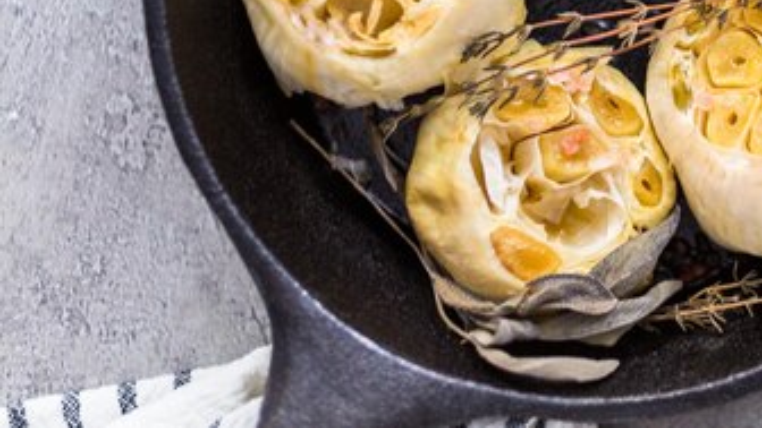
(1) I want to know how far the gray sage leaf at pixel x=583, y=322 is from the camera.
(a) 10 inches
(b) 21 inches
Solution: (b)
